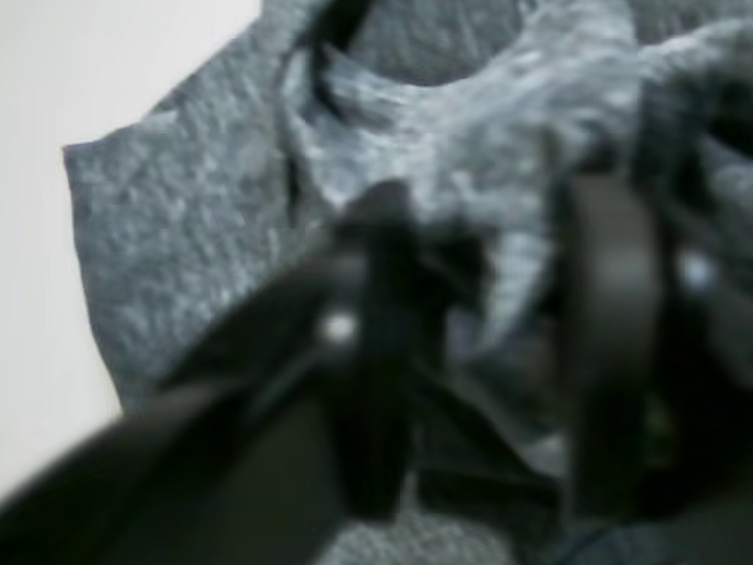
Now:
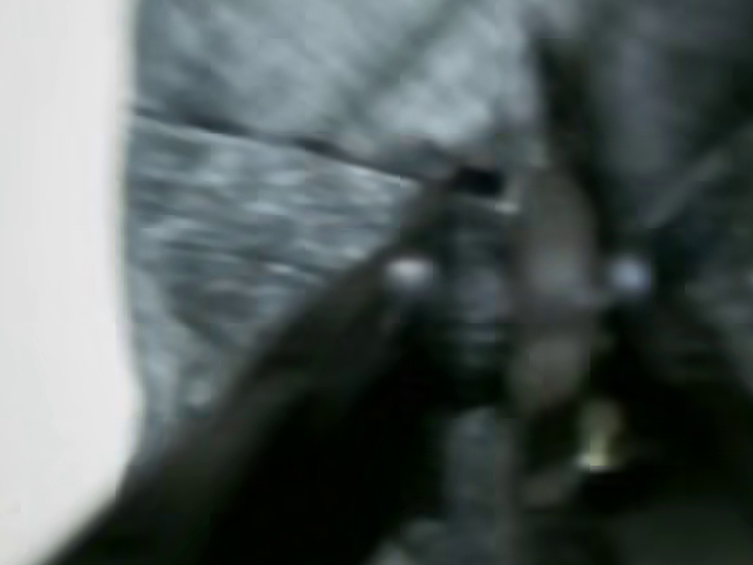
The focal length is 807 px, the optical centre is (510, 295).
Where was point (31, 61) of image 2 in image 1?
[180, 34]
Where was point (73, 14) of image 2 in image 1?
[225, 3]
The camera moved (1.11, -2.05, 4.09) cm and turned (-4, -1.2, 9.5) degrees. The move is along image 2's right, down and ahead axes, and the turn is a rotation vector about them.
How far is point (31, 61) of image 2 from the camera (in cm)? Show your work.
In image 1: (180, 34)
Lens distortion: small
Without the rotation = (180, 34) rotated by (4, 1.2, -9.5) degrees = (149, 31)
Parallax in x = 149 - 31 = 118 px
Pixels from centre = 149 - 510 = -361 px
Depth = (focal length × move right - pixels from centre × move ahead) / parallax = (807 × 1.11 - (-361) × 4.09) / 118 = (895.77 - (-1476.49)) / 118 = 2372.26 / 118 = 20.1 cm
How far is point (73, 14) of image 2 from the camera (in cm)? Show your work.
In image 1: (225, 3)
Lens distortion: small
Without the rotation = (225, 3) rotated by (4, 1.2, -9.5) degrees = (187, -8)
Parallax in x = 187 - 73 = 114 px
Pixels from centre = 187 - 510 = -323 px
Depth = (focal length × move right - pixels from centre × move ahead) / parallax = (807 × 1.11 - (-323) × 4.09) / 114 = (895.77 - (-1321.07)) / 114 = 2216.84 / 114 = 19.4 cm
